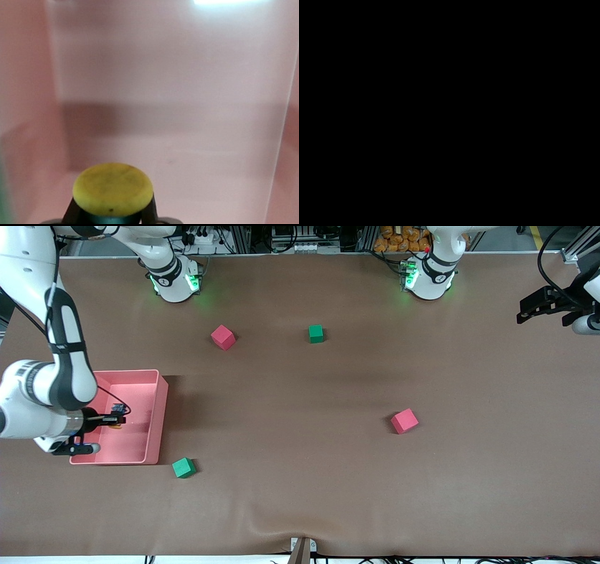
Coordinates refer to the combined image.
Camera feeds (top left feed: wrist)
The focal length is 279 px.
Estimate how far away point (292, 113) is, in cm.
24.2
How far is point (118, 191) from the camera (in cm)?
13.2
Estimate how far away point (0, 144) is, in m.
0.20
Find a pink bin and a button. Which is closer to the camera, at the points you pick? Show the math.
Pink bin: pixel (19, 110), depth ≈ 21.9 cm
Button: pixel (112, 190), depth ≈ 13.3 cm
Compare the depths: 13.3 < 21.9
Closer: button
